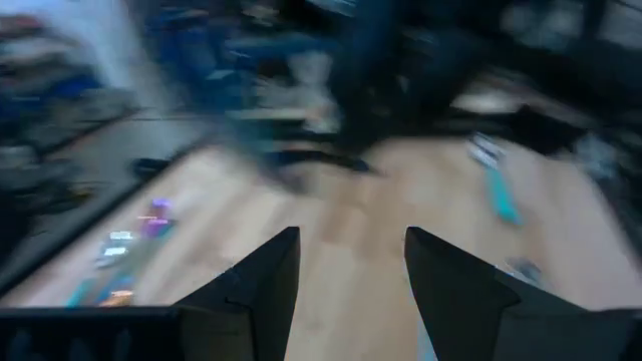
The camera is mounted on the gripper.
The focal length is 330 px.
Distance from the fingertips to the pale-blue handle near (505, 209): 14.0 inches.
